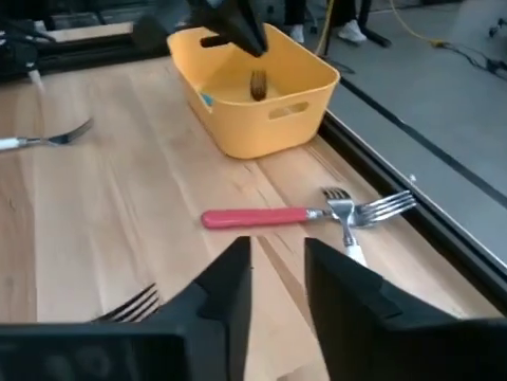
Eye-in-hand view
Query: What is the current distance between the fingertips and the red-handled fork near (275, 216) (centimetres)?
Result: Estimated at 20.6 centimetres.
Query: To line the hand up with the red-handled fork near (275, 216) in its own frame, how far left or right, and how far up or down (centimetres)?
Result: You'd move 1.2 centimetres to the right and 7.7 centimetres down.
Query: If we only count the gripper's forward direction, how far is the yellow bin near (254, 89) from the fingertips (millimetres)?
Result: 410 millimetres or so.
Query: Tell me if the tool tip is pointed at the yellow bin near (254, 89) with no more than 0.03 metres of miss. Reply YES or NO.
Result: YES
